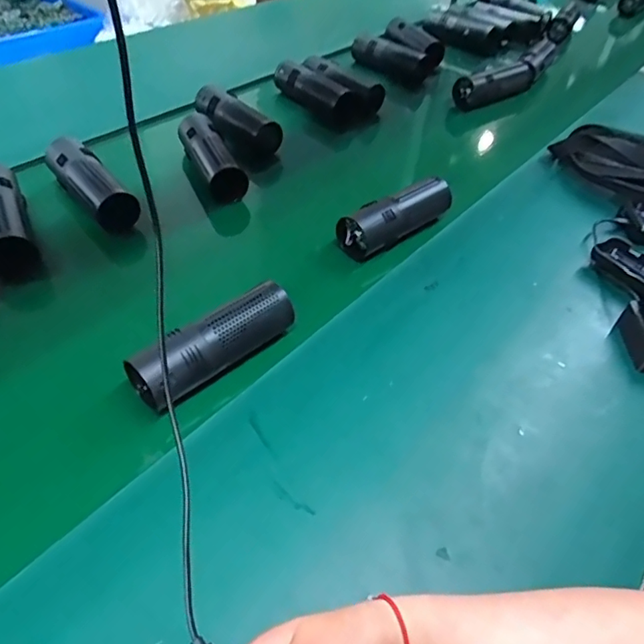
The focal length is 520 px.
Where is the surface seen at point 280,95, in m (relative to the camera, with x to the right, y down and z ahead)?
(-0.079, -0.436, 1.001)

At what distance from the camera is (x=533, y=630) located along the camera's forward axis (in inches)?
12.27

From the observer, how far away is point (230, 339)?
0.495m

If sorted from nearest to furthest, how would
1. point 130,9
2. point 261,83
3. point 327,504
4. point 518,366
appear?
point 327,504, point 518,366, point 261,83, point 130,9

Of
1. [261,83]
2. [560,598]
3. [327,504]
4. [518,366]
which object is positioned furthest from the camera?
[261,83]

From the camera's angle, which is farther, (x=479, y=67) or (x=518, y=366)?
(x=479, y=67)

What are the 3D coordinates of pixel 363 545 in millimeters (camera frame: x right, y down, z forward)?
(32, 173, 404)

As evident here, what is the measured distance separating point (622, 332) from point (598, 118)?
0.809m

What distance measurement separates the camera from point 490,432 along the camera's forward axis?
18.82 inches

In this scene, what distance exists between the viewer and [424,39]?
1.222 metres

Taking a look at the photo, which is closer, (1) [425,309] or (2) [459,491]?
(2) [459,491]

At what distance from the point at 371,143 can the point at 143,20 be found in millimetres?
1267

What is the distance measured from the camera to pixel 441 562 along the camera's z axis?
1.301 feet

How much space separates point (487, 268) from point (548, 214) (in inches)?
7.55

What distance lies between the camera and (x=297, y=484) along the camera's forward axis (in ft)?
1.411

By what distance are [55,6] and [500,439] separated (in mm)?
2284

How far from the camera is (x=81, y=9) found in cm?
195.8

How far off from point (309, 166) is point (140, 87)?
1.562 meters

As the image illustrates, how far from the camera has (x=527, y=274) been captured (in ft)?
2.025

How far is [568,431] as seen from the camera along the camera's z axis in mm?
494

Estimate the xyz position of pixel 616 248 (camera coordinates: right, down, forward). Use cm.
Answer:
(37.7, -9.4, 66.6)

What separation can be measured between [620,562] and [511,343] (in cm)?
22.0

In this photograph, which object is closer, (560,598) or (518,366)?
(560,598)
